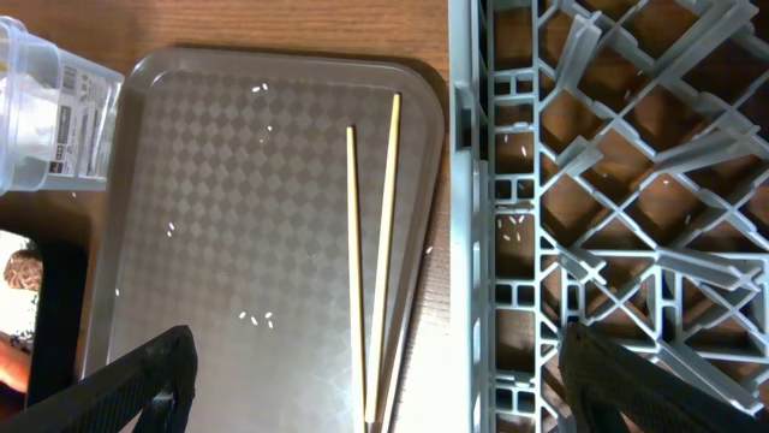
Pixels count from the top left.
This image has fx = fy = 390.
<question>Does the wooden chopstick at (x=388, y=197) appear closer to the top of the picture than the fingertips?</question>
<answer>Yes.</answer>
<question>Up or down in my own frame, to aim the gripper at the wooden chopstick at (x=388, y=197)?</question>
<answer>down</answer>
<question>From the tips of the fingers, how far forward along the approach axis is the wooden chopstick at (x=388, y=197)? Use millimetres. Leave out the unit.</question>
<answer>191</answer>
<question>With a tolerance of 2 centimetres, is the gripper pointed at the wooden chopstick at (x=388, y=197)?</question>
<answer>No.</answer>
